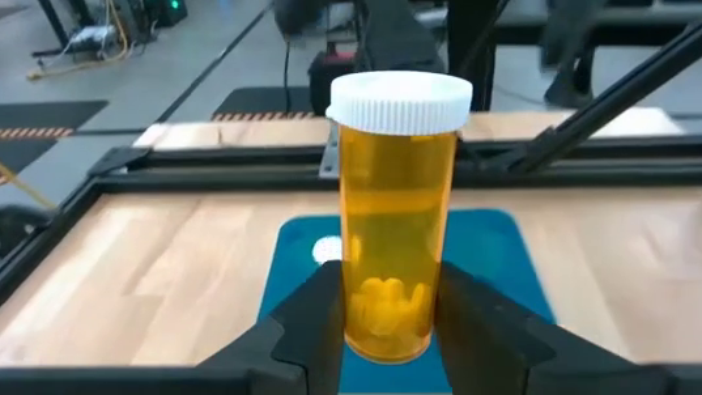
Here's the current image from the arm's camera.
From the camera's viewpoint, is the amber bottle @ column 396, row 217 closer in than the surface at column 250, row 76?
(A) Yes
(B) No
Answer: A
what depth is the blue bin @ column 503, row 251 at
(A) 33.3 centimetres
(B) 65.7 centimetres
Answer: A
Quick one: depth of the surface at column 696, row 237?
(A) 129.2 centimetres
(B) 57.0 centimetres
(C) 85.8 centimetres
(D) 37.8 centimetres
Answer: D
Can you tell how far the surface at column 625, row 34 is from the camera?
(A) 282.8 centimetres
(B) 35.0 centimetres
(C) 70.2 centimetres
(D) 140.9 centimetres
Answer: C
